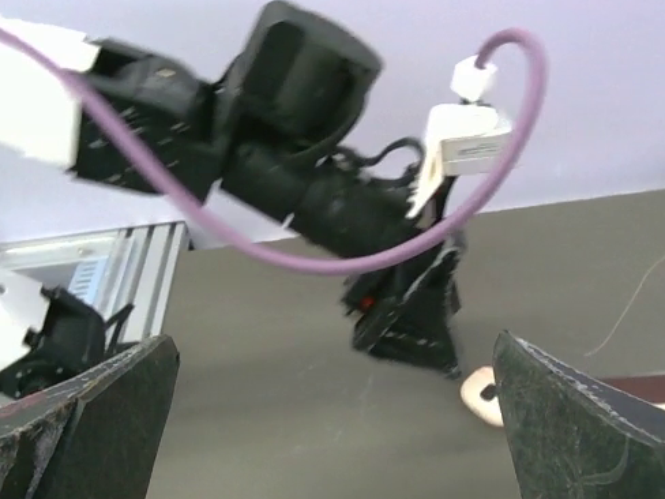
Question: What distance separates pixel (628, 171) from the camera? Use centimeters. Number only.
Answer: 71.0

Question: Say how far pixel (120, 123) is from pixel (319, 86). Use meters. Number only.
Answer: 0.104

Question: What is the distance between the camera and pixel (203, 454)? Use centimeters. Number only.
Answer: 47.2

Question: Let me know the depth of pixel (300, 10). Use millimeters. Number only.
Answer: 283

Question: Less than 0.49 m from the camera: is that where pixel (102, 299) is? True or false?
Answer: False

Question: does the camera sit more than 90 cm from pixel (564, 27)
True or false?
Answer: False

